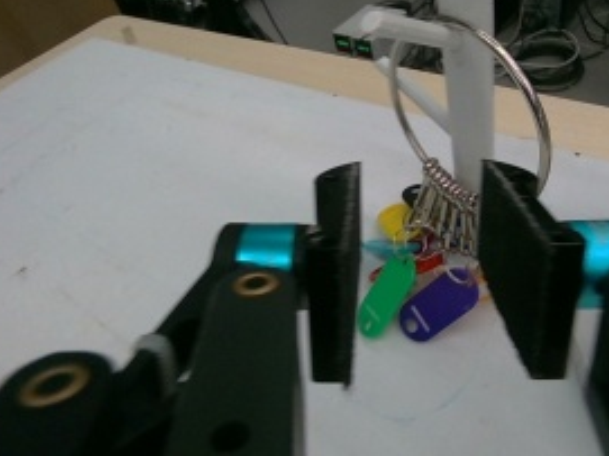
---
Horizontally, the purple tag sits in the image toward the right.
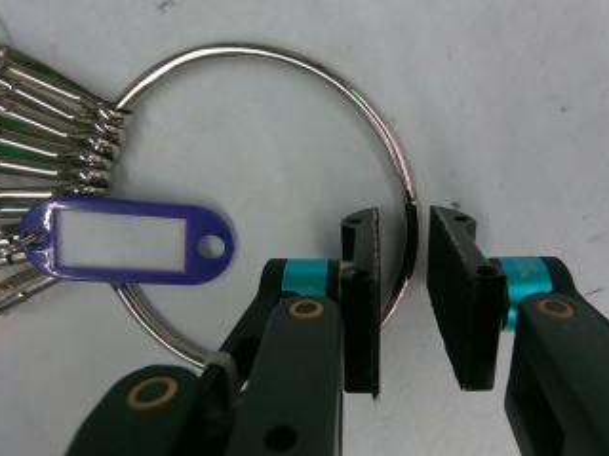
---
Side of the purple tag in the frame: left.
